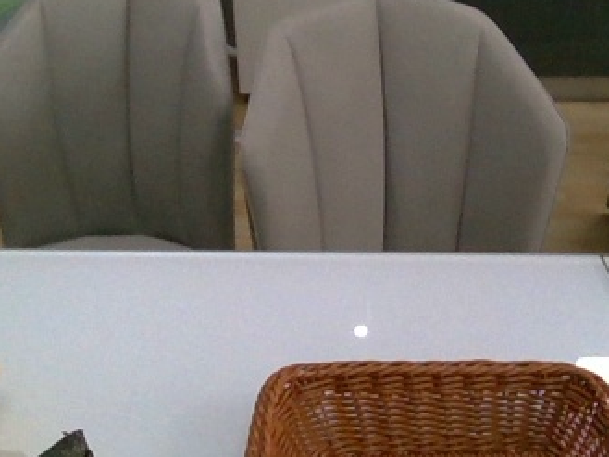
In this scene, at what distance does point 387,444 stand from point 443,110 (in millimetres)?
691

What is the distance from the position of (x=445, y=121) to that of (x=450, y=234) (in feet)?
0.600

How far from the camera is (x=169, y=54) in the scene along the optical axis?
128.3cm

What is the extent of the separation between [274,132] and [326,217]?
17.9 centimetres

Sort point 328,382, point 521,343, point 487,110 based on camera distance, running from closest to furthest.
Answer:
point 328,382
point 521,343
point 487,110

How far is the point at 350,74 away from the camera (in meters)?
1.119

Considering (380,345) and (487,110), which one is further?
(487,110)

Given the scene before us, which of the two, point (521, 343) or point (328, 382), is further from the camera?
point (521, 343)

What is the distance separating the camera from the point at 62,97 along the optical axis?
1.371m

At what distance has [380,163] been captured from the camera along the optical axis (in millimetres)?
1160

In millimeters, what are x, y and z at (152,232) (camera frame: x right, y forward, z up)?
(-292, 1444, -9)

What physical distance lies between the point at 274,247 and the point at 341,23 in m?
0.343

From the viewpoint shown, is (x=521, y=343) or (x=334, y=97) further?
(x=334, y=97)

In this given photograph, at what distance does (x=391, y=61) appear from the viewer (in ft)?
3.669

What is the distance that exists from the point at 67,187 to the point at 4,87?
217mm

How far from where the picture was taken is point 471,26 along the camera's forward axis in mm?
1095

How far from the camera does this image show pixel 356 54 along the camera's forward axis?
1.116 meters

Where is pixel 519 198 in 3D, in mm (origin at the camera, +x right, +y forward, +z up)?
(316, 1079, 43)

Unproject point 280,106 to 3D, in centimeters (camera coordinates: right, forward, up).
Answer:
(-3.3, 107.0, 17.2)

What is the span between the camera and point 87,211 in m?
1.465

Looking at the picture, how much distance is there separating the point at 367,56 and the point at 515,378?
707 mm

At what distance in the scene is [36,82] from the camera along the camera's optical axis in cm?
134.6

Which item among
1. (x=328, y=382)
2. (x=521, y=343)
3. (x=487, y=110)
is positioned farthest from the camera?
(x=487, y=110)
